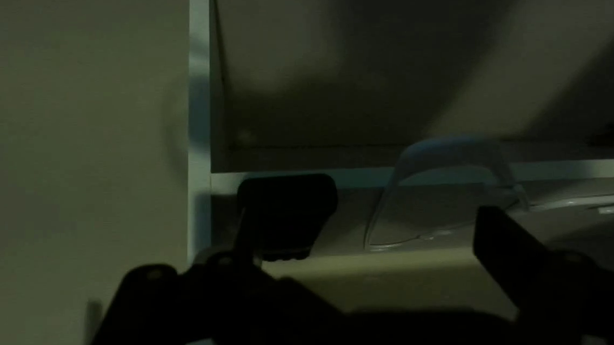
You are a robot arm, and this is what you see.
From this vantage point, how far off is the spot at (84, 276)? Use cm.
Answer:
56.3cm
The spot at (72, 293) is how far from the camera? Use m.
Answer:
0.557m
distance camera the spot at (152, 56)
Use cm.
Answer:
65.2cm
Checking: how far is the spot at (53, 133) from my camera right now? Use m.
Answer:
0.595m
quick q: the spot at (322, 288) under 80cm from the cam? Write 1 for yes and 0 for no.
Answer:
1
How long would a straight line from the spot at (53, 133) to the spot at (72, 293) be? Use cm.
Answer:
24.1cm
